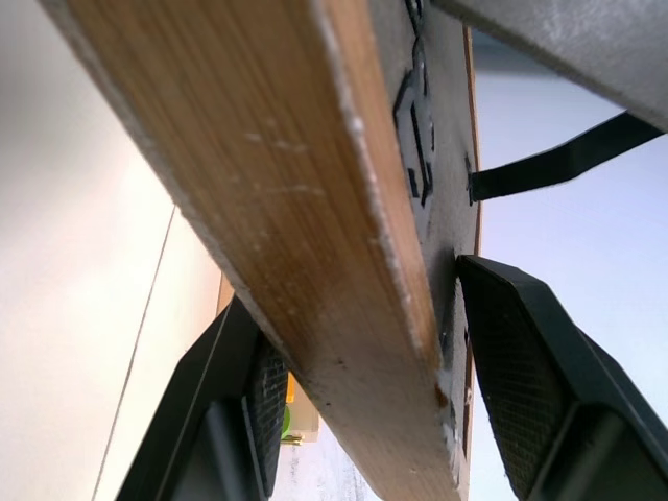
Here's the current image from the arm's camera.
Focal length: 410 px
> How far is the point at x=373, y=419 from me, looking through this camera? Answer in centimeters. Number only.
7.2
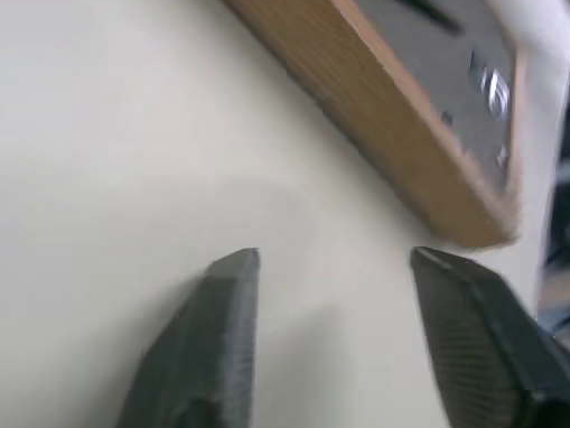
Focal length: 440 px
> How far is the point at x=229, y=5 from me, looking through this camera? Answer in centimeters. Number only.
12.5
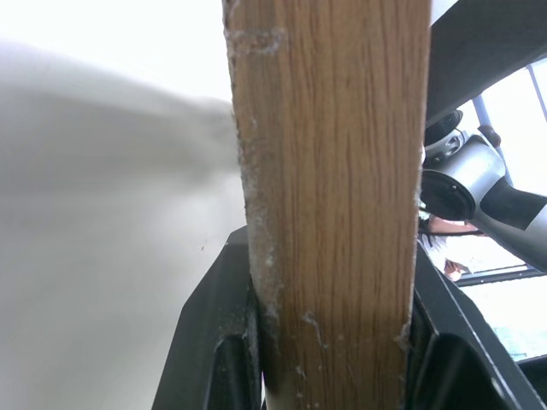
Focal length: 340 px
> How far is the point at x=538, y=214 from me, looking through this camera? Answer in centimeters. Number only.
27.7
